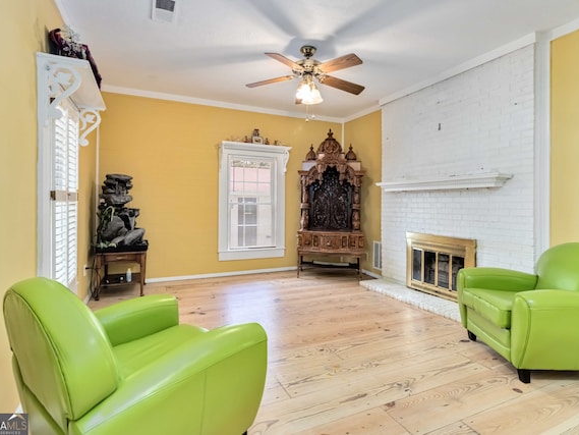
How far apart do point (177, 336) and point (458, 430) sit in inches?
61.1

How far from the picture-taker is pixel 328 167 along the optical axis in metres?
5.15

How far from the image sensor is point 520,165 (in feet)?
10.0

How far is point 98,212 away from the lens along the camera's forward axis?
3980 millimetres

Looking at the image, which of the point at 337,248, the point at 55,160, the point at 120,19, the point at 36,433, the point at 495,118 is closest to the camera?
the point at 36,433

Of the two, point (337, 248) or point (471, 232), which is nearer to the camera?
point (471, 232)

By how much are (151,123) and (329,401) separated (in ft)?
13.8

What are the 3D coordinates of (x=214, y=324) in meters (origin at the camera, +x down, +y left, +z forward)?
(1.04, 0.74, 3.06)

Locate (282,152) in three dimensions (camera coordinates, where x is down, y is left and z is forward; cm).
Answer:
(-111, 12, 532)

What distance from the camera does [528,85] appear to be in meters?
2.99

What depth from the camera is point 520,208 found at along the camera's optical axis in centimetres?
306

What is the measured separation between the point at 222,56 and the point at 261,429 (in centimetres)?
336

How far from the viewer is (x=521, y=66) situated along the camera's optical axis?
3041mm

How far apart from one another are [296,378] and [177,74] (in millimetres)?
3612

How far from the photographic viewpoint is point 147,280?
454 cm

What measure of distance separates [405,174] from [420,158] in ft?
1.06

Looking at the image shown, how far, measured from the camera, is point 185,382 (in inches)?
43.8

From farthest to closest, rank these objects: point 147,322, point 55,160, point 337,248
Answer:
point 337,248
point 55,160
point 147,322

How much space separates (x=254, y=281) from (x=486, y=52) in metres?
4.00

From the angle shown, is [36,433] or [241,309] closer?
[36,433]

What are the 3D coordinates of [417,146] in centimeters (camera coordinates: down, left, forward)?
(-96, -172, 421)

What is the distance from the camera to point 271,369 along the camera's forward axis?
2250 mm

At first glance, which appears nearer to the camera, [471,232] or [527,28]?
[527,28]
